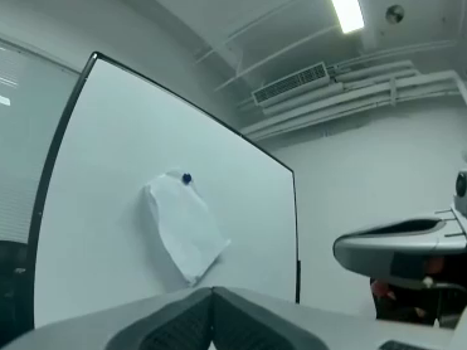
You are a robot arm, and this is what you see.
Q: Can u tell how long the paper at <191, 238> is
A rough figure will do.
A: Around 297 mm
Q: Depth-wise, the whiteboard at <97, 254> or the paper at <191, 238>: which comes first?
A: The whiteboard
